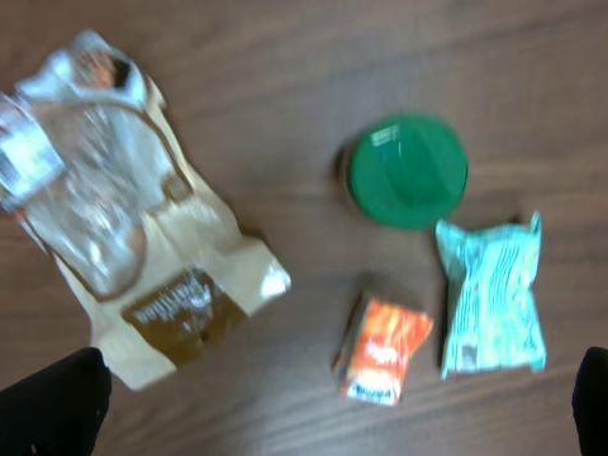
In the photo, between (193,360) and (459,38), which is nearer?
(459,38)

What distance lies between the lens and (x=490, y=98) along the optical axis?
0.980ft

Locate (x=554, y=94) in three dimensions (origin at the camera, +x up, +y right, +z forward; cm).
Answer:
(10.0, 18.6, 29.8)

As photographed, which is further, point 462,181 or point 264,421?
point 264,421

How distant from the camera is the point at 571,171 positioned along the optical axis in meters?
0.305

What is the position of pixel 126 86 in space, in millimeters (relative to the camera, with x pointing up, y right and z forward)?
(95, -119, 279)

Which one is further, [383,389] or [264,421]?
[264,421]

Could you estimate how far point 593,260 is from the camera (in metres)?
0.313

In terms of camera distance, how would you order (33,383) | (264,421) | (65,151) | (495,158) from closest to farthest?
1. (33,383)
2. (65,151)
3. (495,158)
4. (264,421)

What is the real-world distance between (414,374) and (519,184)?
170mm

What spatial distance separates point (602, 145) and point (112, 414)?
43.9 centimetres

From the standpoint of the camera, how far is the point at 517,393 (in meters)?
0.329

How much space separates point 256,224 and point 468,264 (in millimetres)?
154

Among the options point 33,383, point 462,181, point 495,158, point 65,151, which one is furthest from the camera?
point 495,158

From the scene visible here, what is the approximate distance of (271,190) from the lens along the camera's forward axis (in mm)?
310

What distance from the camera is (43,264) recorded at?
1.047 ft

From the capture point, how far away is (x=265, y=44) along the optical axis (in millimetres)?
297

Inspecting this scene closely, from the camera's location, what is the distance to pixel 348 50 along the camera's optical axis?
0.971 ft

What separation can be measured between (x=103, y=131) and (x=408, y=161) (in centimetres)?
20.0

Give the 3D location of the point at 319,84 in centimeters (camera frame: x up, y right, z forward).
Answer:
(10.5, 1.2, 29.9)

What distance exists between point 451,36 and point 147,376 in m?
0.344

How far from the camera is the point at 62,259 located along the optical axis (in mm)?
312

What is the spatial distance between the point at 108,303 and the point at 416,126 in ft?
0.792
